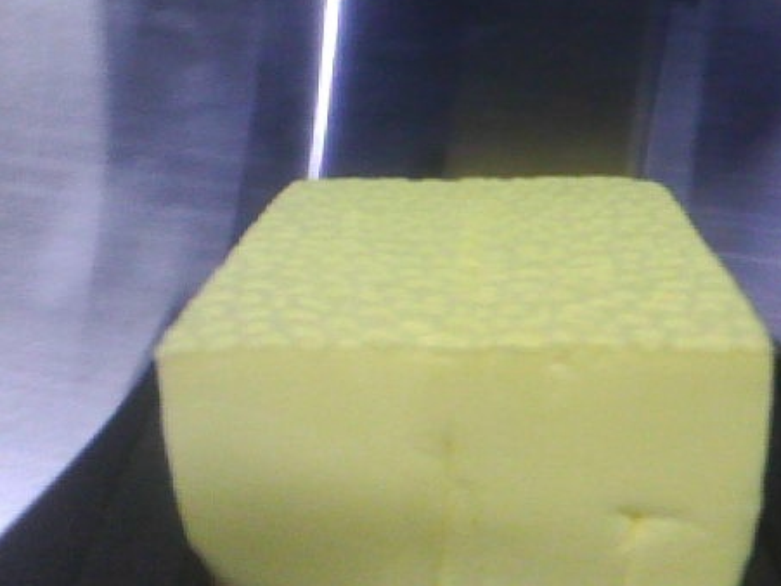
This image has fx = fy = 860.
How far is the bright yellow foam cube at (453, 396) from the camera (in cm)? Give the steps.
True span ≈ 5.3 cm
Opposite edges: (160, 396), (771, 396)
Apparent span = 771 − 160 = 611 px
Distance from the camera = focal length × true span / apparent span = 860 × 5.3 / 611 = 7.5 cm
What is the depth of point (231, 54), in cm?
21.2
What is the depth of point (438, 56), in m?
0.21
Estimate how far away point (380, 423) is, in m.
0.07
